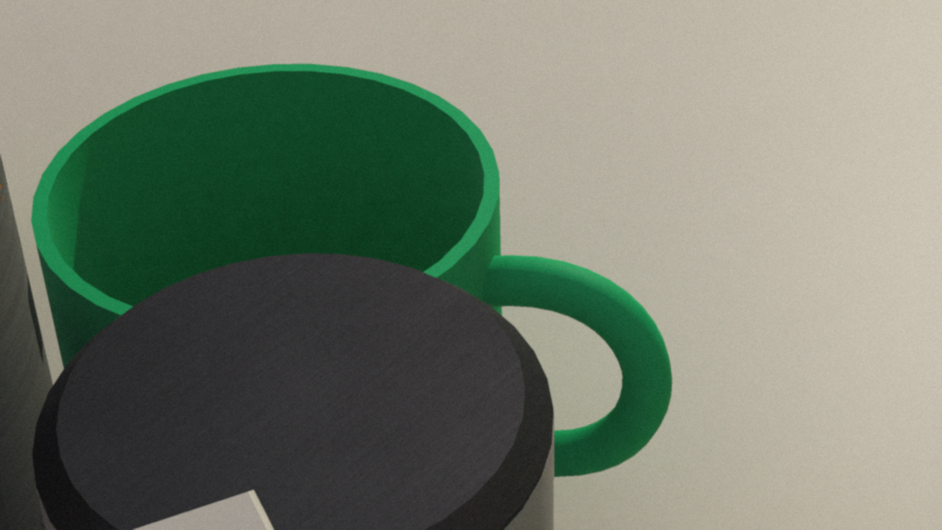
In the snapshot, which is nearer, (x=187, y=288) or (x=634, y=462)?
(x=187, y=288)

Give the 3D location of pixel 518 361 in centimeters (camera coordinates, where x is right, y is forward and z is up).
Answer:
(0.7, 25.4, -1.4)

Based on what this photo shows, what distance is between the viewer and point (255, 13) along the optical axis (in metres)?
0.558

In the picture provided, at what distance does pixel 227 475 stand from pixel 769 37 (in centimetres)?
34.0

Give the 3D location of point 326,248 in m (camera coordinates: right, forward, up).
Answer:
(-0.034, 0.411, 0.004)

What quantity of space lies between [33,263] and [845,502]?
0.705 feet

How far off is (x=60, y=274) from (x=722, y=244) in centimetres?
19.2

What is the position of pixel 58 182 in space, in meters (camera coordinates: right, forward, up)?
(-0.083, 0.354, 0.016)

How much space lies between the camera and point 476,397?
0.248 m

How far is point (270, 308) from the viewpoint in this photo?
0.265 metres

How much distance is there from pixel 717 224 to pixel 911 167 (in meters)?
0.061

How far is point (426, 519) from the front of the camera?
23.0 cm

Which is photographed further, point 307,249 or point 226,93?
point 307,249

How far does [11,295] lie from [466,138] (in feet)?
0.379

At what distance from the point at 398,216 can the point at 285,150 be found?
2.9cm

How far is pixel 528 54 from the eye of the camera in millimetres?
534

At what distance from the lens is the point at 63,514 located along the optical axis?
236mm

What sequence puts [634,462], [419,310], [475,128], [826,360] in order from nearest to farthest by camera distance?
[419,310]
[475,128]
[634,462]
[826,360]

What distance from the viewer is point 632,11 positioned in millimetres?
553

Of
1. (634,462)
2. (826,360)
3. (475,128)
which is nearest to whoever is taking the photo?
(475,128)

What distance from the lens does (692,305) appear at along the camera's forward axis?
43.7 cm

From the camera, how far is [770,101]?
20.07 inches
